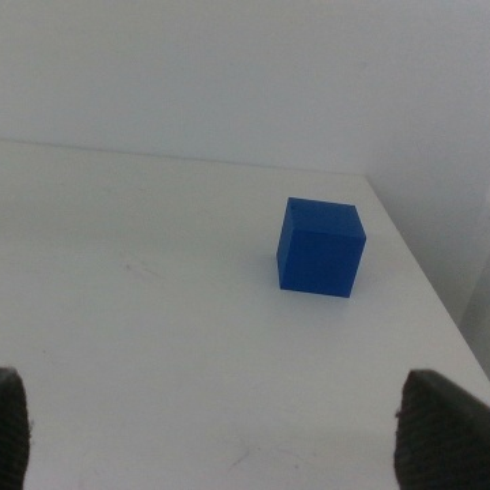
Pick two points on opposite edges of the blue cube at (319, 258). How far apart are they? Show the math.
Real size: about 6.9 cm
Opposite edges: (315, 292), (326, 202)
Apparent size = sqrt((326 - 315)^2 + (292 - 202)^2) = 91 px
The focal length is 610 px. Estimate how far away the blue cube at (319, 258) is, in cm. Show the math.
Depth = focal length * real size / apparent size = 610 * 6.9 / 91 = 46.3 cm
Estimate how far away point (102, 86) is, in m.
0.62
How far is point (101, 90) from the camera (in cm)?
62.5
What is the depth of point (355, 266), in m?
0.44
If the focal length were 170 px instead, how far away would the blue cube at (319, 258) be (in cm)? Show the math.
Depth = focal length * real size / apparent size = 170 * 6.9 / 91 = 12.9 cm
